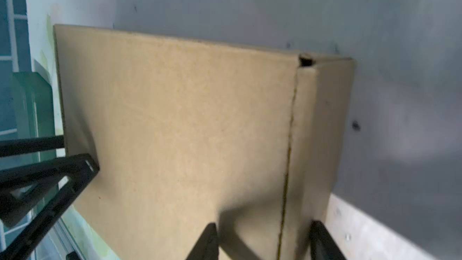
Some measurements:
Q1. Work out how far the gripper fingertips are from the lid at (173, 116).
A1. That's about 5.8 centimetres.

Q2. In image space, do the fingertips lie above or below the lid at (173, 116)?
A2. The fingertips appear below the lid at (173, 116) in the camera image.

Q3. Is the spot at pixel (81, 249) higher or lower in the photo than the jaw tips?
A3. The spot at pixel (81, 249) is lower in the photo.

